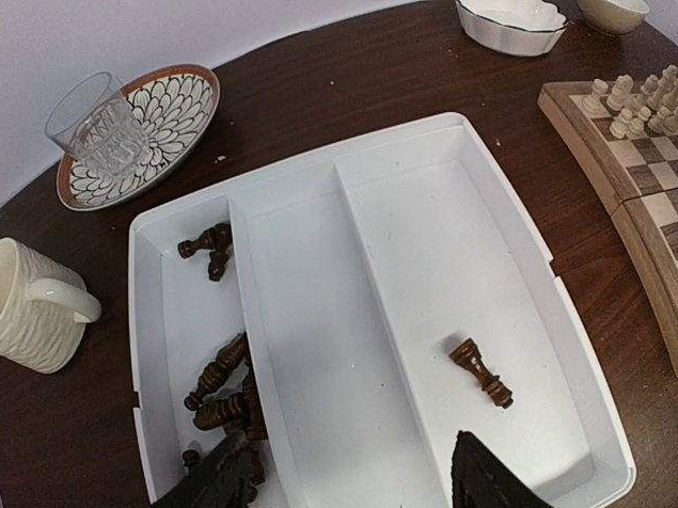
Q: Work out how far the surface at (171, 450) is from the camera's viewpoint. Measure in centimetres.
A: 19.1 cm
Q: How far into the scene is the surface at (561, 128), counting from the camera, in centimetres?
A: 27.4 cm
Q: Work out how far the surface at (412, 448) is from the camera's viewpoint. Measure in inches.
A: 7.4 in
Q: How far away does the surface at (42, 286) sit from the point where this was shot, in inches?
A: 7.7 in
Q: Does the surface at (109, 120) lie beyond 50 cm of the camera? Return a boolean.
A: false
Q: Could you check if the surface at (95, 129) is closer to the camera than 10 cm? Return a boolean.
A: false
